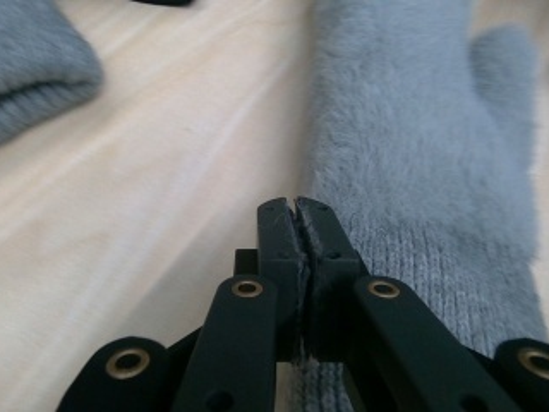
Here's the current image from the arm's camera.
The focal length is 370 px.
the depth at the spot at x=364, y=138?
14.5 centimetres
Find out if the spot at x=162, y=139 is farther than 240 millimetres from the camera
no
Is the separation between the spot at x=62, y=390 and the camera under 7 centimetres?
no
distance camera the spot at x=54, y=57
12.6 centimetres
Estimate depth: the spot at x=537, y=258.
15.6 centimetres
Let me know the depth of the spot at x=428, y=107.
16.2 centimetres
